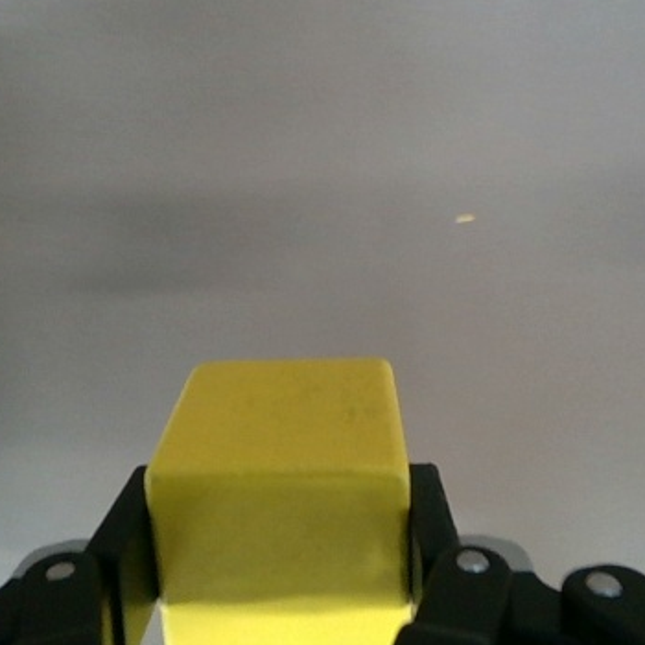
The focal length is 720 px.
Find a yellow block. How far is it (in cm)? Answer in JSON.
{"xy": [281, 467], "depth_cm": 13.0}
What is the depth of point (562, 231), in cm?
37.7
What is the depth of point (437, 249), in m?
0.386
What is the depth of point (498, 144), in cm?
36.1
